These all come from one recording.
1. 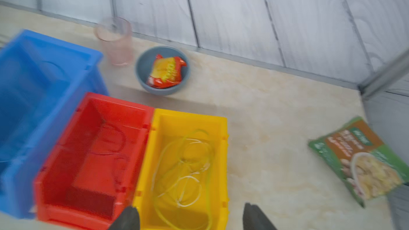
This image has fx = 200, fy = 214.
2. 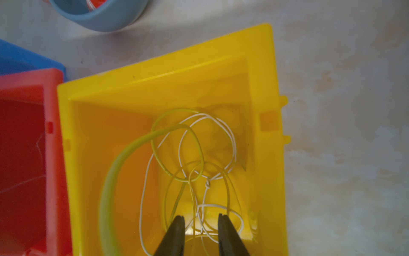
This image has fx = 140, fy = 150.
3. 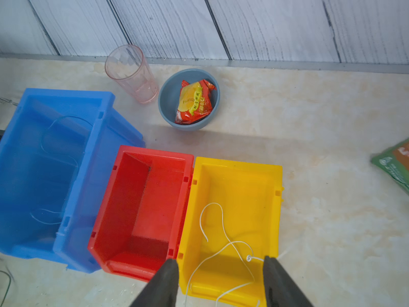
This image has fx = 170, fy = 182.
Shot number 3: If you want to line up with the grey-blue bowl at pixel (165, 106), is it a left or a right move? Left
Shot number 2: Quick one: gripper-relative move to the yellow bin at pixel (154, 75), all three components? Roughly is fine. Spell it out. Left one inch, then up three inches, then forward one inch
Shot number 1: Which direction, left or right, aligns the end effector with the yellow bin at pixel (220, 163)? Right
